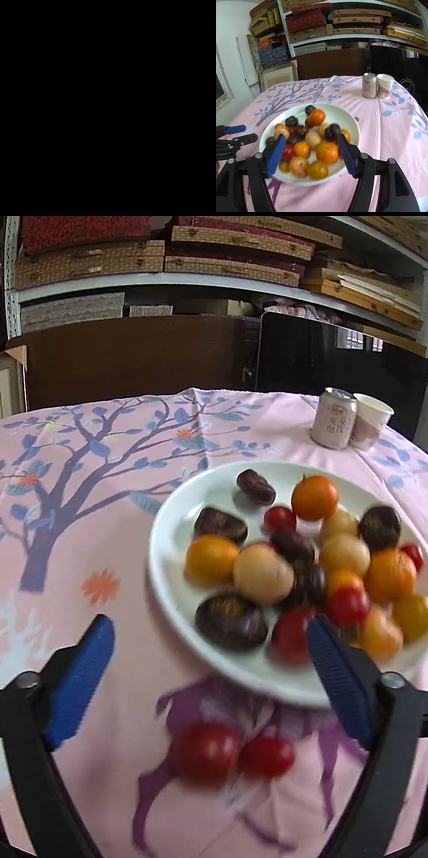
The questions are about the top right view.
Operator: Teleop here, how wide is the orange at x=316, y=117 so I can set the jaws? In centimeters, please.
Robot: 3.8 cm
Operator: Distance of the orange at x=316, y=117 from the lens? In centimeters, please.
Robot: 25.0 cm
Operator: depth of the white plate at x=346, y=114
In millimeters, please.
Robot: 270 mm
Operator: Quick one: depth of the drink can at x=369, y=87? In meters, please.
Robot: 0.336 m
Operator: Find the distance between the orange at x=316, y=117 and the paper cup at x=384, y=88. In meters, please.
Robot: 0.284 m
